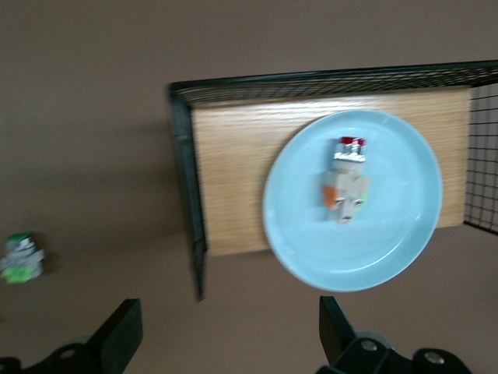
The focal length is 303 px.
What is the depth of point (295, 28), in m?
0.43
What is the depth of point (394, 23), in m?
0.45
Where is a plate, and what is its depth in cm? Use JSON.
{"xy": [389, 242], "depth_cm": 33.5}
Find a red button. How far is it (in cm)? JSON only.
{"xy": [352, 141], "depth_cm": 30.3}
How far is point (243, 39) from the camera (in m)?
0.43
